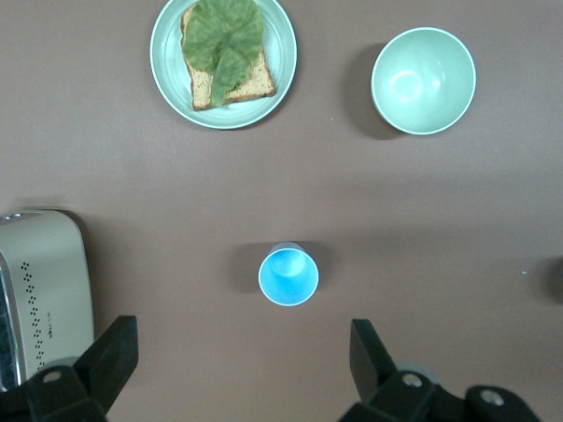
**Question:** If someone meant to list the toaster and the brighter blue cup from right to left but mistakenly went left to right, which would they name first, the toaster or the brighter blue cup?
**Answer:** the toaster

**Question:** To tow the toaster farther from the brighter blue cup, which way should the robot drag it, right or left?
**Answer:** left

